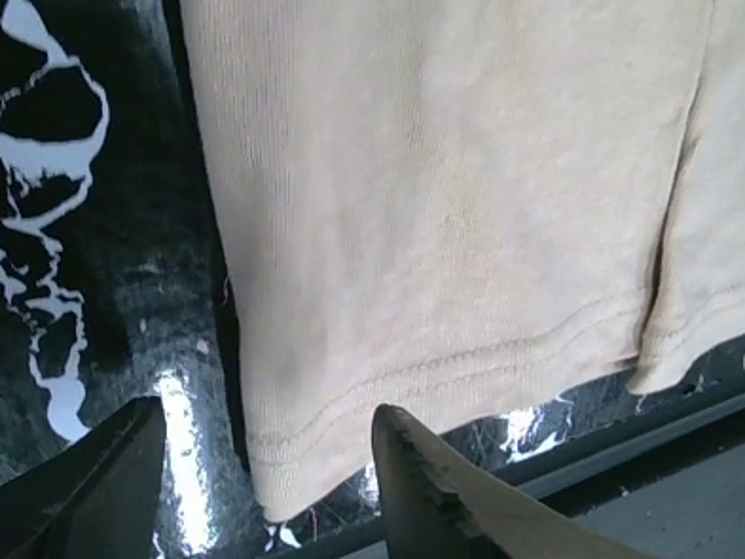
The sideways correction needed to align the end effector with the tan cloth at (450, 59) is 0.04 m right.
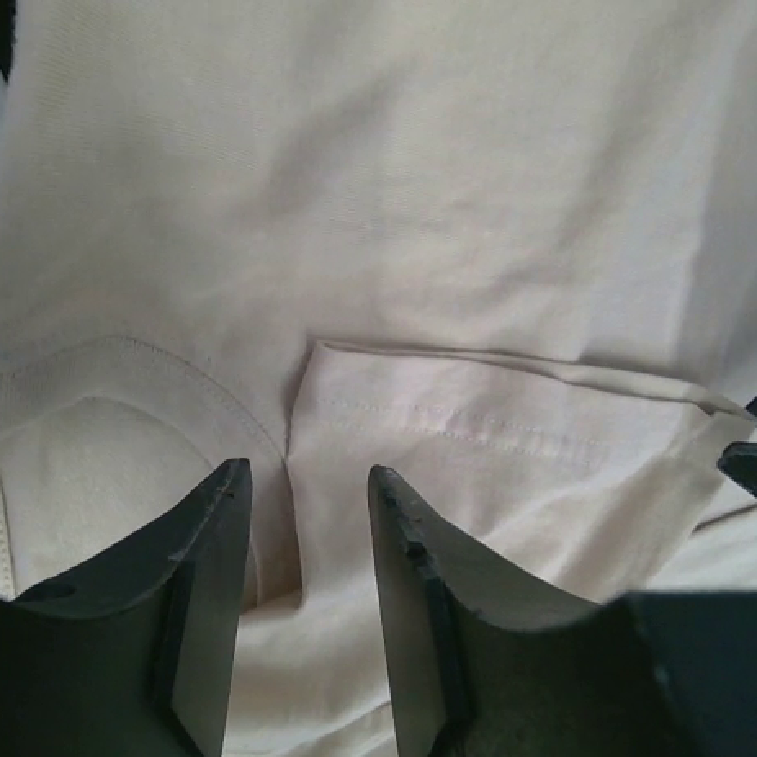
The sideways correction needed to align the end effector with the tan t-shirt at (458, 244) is 0.04 m right.
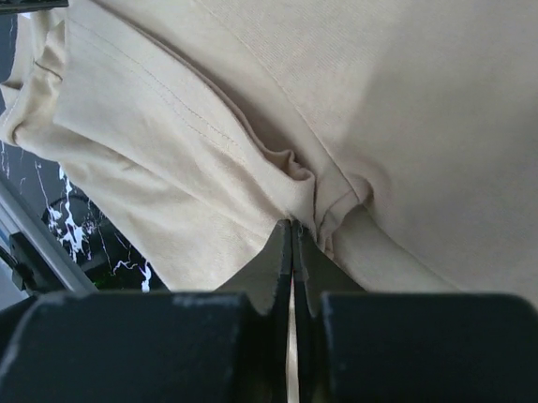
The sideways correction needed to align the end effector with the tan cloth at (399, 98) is 0.03 m right.
